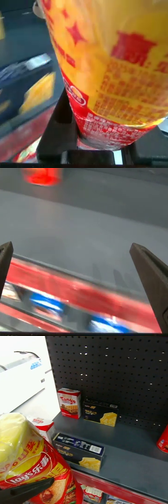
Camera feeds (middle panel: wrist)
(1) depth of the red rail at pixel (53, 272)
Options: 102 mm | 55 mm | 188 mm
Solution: 188 mm
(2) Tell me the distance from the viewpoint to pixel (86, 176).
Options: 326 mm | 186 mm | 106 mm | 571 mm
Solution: 326 mm
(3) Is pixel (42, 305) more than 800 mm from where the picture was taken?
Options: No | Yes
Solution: No
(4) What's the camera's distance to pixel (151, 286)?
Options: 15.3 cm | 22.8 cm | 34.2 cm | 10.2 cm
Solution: 10.2 cm
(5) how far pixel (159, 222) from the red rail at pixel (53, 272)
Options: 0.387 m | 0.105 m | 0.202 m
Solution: 0.202 m
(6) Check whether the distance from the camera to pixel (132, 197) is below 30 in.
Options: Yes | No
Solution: Yes
